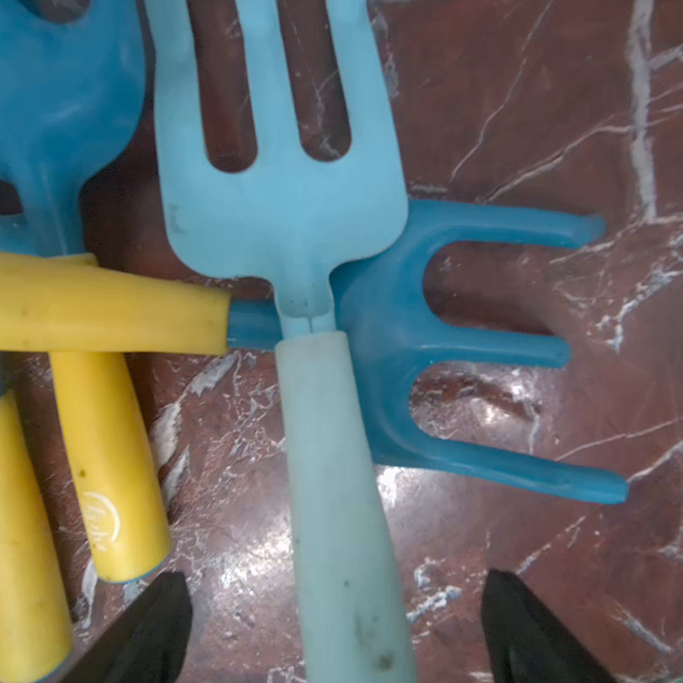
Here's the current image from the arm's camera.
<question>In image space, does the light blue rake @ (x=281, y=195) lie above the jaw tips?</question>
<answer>Yes.</answer>
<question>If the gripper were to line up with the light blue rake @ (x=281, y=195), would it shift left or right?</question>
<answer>Left, as far as I can tell.</answer>
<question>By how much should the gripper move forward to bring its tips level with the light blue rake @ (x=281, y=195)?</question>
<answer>5.4 centimeters forward.</answer>
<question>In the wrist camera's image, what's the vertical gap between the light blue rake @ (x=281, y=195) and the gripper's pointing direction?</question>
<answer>7.2 centimeters up in the tool frame.</answer>
